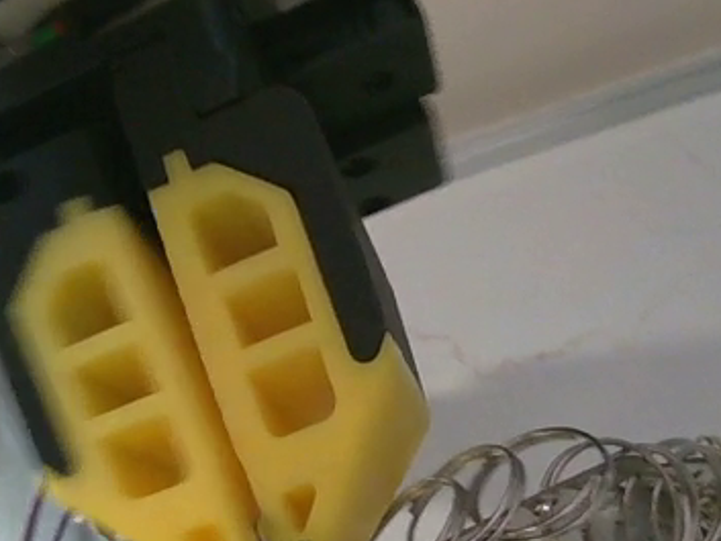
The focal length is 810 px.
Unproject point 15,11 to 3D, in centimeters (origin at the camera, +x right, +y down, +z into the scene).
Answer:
(-5.3, -4.0, 12.4)

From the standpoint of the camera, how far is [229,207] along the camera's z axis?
11.0 centimetres

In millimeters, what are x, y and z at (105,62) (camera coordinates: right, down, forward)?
(-37, -30, 115)

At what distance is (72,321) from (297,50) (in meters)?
0.059

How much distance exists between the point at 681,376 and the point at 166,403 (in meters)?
0.466

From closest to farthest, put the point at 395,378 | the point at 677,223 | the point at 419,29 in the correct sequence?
the point at 395,378 → the point at 419,29 → the point at 677,223

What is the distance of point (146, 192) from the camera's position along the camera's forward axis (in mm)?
121

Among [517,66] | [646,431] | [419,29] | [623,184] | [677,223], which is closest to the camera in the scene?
[419,29]

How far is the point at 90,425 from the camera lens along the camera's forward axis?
0.349 feet

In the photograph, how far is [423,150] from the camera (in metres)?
0.158

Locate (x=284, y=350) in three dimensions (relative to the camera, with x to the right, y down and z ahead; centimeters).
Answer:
(-1.0, 1.1, 10.6)

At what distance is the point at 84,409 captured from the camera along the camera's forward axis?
107 millimetres

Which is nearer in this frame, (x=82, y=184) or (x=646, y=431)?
(x=82, y=184)

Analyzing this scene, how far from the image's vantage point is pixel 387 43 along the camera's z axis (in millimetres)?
137

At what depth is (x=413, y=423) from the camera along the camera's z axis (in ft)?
0.373

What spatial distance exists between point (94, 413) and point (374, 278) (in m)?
0.043

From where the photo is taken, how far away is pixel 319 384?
0.109 metres

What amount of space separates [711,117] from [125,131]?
632 mm

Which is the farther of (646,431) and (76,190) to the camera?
(646,431)

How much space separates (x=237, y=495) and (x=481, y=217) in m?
0.565

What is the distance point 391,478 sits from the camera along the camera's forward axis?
4.47 inches

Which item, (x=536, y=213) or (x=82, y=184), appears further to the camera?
(x=536, y=213)
